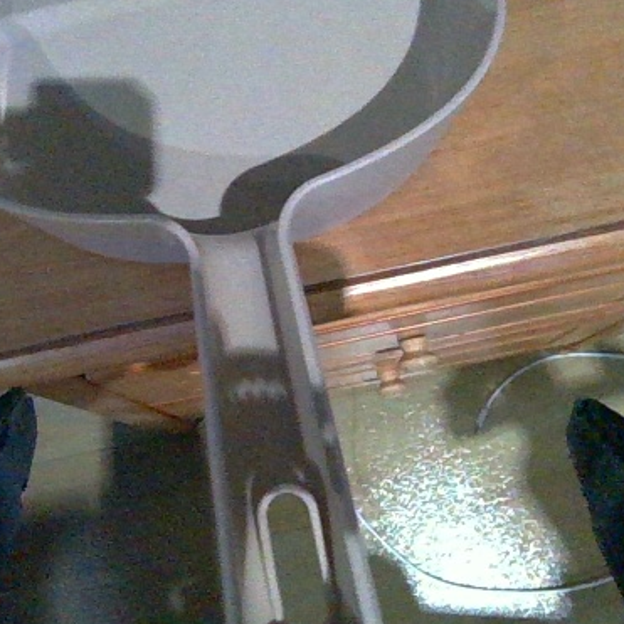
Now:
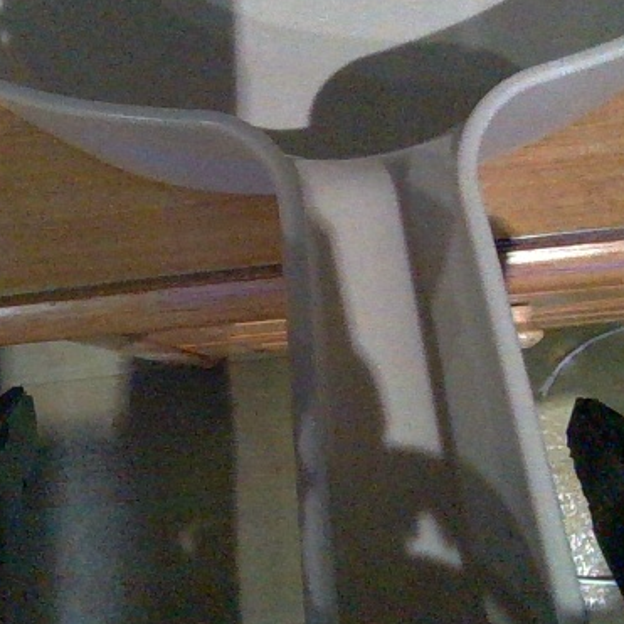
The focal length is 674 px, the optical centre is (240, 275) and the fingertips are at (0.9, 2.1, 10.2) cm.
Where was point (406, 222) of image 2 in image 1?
[264, 271]
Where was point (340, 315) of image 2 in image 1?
[225, 331]
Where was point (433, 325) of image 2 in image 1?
[278, 330]
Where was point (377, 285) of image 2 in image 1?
[248, 308]
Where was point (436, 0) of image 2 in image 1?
[295, 127]
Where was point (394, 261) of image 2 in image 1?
[257, 294]
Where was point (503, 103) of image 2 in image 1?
[302, 196]
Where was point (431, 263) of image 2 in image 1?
[277, 295]
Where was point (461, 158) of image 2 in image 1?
[279, 233]
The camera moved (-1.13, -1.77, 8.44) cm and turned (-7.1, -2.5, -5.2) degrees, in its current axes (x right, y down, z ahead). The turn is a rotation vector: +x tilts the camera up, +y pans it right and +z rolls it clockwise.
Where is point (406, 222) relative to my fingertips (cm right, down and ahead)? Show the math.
Same point in image 1: (264, 271)
Lens distortion: small
Corrected for the turn = (264, 271) rotated by (7.1, 2.5, 5.2) degrees = (298, 191)
Disparity in x = 298 - 406 = -108 px
Pixels from centre = 298 - 240 = 58 px
Depth = (focal length × move right - pixels from centre × move ahead) / disparity = (674 × (-1.13) - 58 × 8.44) / (-108) = (-761.62 - 489.52) / (-108) = -1251.14 / (-108) = 11.6 cm
Right of the camera = (x - centre x) × depth / focal length = (406 - 240) × 11.6 / 674 = 2.9 cm
Down from the camera = (y - centre y) × depth / focal length = (222 - 275) × 11.6 / 674 = -0.9 cm
Offset = (right, down, depth) - fingertips = (2.9, -0.9, 11.6) - (0.9, 2.1, 10.2) = (2.0, -3.0, 1.4) cm
Between the fingers? no
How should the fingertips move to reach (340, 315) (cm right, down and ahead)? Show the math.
Same point in image 1: (225, 331)
Lens distortion: small
Corrected for the turn = (225, 331) rotated by (7.1, 2.5, 5.2) degrees = (253, 247)
Disparity in x = 253 - 340 = -87 px
Pixels from centre = 253 - 240 = 13 px
Depth = (focal length × move right - pixels from centre × move ahead) / disparity = (674 × (-1.13) - 13 × 8.44) / (-87) = (-761.62 - 109.72) / (-87) = -871.34 / (-87) = 10.0 cm
Right of the camera = (x - centre x) × depth / focal length = (340 - 240) × 10.0 / 674 = 1.5 cm
Down from the camera = (y - centre y) × depth / focal length = (315 - 275) × 10.0 / 674 = 0.6 cm
Offset = (right, down, depth) - fingertips = (1.5, 0.6, 10.0) - (0.9, 2.1, 10.2) = (0.6, -1.5, -0.2) cm
Between the fingers? maybe
